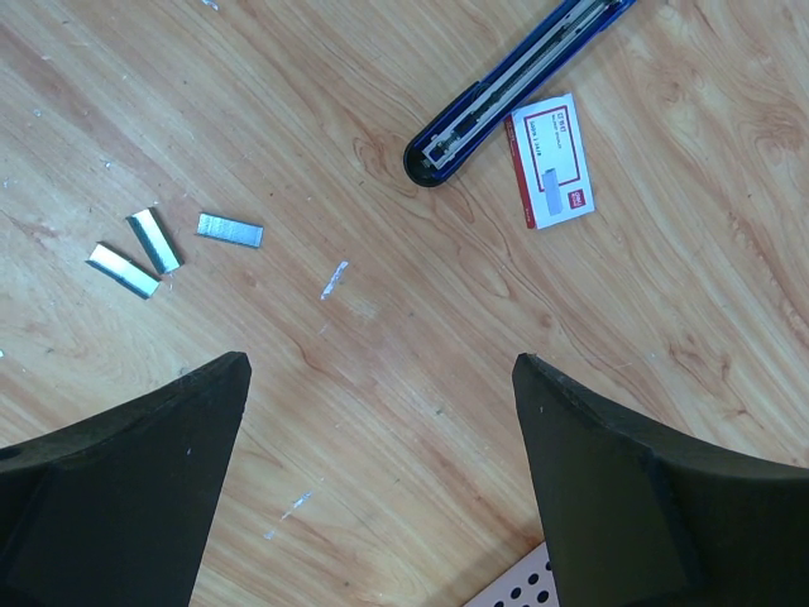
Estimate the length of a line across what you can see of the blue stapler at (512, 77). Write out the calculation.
Actual size: about 2.2 cm
Edge pixels: (499, 64), (528, 94)
Size in pixels = sqrt((528 - 499)^2 + (94 - 64)^2) = 42 px
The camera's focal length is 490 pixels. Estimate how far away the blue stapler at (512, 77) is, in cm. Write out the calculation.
Distance = focal length * actual size / size in pixels = 490 * 2.2 / 42 = 25.7 cm
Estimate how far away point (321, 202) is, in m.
0.278
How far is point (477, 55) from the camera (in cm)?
27.4
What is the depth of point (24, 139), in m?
0.249
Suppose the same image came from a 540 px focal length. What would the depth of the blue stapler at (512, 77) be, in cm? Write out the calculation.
Distance = focal length * actual size / size in pixels = 540 * 2.2 / 42 = 28.3 cm
